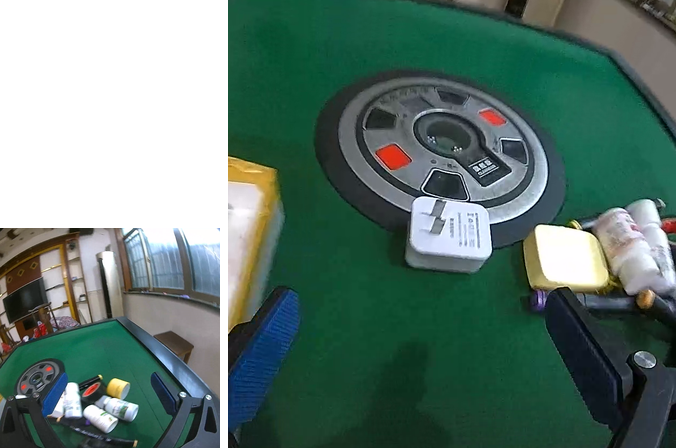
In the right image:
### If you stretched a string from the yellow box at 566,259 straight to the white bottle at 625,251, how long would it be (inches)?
1.9 in

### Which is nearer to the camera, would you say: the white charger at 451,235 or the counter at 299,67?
the white charger

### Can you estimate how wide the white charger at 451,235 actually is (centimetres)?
5.1 cm

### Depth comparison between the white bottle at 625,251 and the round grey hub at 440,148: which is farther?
the round grey hub

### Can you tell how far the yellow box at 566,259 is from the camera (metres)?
0.204 m

